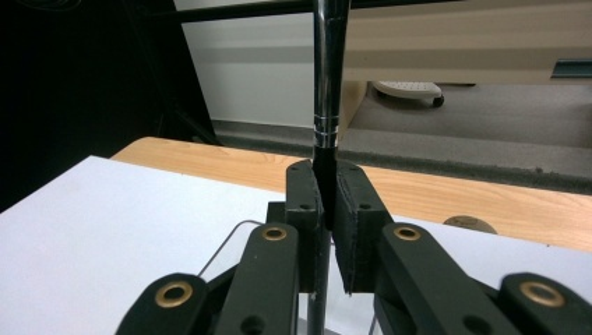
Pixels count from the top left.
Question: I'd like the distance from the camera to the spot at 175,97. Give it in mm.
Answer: 1461 mm.

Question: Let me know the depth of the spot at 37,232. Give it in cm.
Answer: 35.8 cm.

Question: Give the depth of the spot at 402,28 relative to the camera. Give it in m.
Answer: 1.133 m.

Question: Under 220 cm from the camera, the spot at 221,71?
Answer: Yes.

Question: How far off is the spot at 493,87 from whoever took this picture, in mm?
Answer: 1773 mm.

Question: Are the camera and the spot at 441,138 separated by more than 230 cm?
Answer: No.

